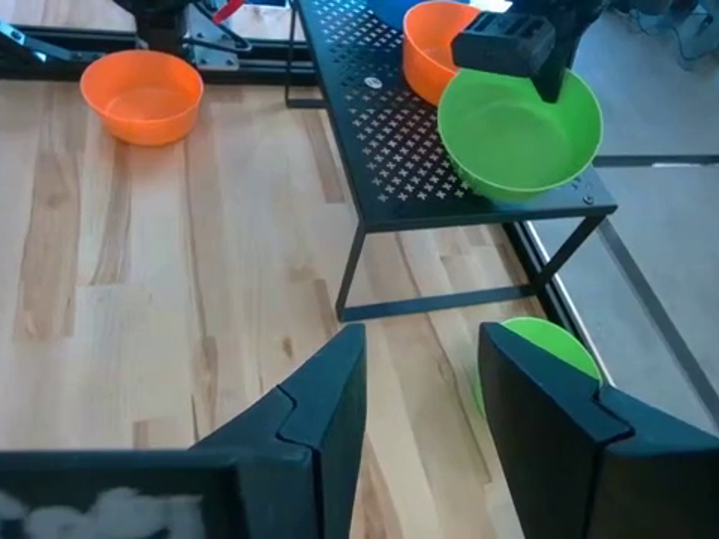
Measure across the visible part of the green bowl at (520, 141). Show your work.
Real size ≈ 12.0 cm
Edges: (440, 134), (601, 136)
Apparent size = √((601 − 440)² + (136 − 134)²) = 161 px
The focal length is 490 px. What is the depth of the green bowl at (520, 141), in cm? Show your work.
Distance from the camera = focal length × real size / apparent size = 490 × 12.0 / 161 = 36.5 cm
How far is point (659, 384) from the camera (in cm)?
155.3
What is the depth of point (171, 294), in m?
0.441
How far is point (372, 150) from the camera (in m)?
0.386
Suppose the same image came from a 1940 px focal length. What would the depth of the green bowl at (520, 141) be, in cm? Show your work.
Distance from the camera = focal length × real size / apparent size = 1940 × 12.0 / 161 = 144.6 cm
